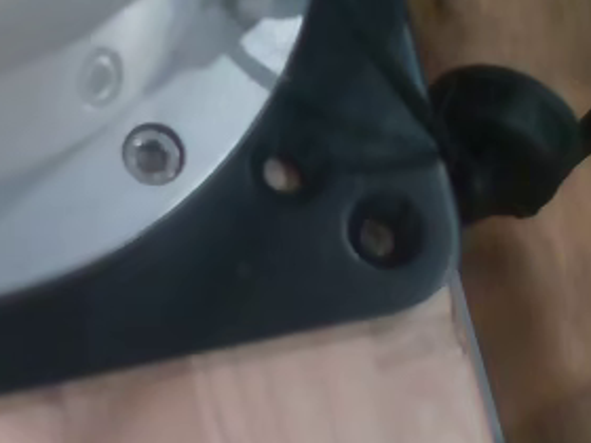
The spot at pixel (x=397, y=342) is at a depth of 20.0 centimetres.
The distance between the lens and the spot at pixel (x=408, y=184) is 20.2 centimetres.
The distance from the spot at pixel (x=397, y=342) to the spot at pixel (x=467, y=408) is 1.5 centimetres.
The extra depth of the spot at pixel (x=532, y=20) over the spot at pixel (x=467, y=408) is 102.5 centimetres.
The z-distance from the camera to the spot at pixel (x=199, y=45) is 18.2 centimetres.
Looking through the camera, the spot at pixel (x=452, y=203) is about 20.4 centimetres away.
From where the picture was taken, the spot at pixel (x=182, y=323) is about 18.8 centimetres away.
The distance of the spot at pixel (x=452, y=203) from the spot at pixel (x=408, y=184) is about 0.8 centimetres.
